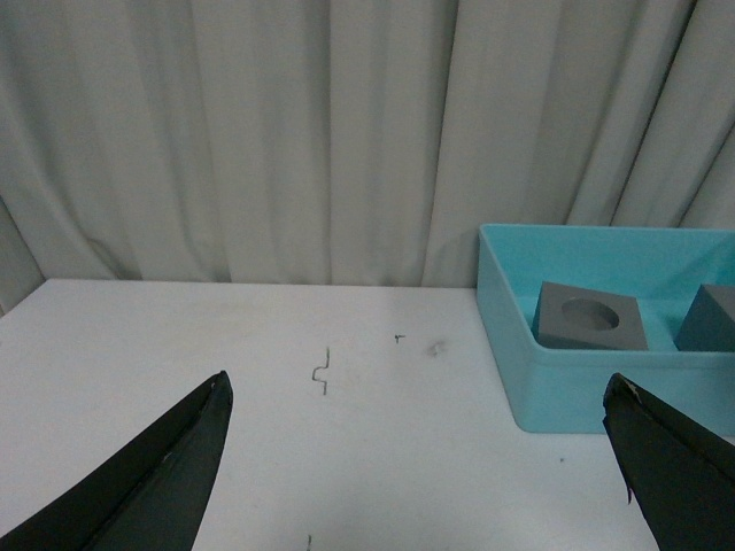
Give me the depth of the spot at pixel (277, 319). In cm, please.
54.9 cm.
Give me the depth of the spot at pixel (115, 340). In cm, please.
51.4 cm.
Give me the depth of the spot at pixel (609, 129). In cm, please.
48.2 cm.
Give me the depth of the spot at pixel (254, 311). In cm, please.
56.2 cm.
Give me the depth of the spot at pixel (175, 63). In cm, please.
46.2 cm.
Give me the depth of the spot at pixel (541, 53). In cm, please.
43.4 cm.
